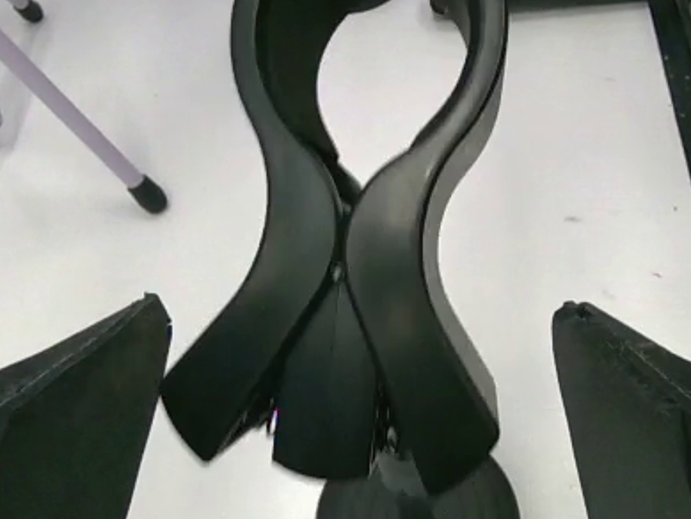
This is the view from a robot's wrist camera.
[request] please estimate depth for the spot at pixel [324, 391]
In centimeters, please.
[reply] About 11.1 centimeters
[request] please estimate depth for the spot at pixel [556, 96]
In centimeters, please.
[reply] About 53.5 centimeters
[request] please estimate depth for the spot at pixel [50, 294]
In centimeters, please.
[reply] About 49.7 centimeters
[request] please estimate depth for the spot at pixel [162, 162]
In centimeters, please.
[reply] About 55.0 centimeters
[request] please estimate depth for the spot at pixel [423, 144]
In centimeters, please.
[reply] About 10.8 centimeters
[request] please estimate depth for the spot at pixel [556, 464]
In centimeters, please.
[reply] About 38.9 centimeters
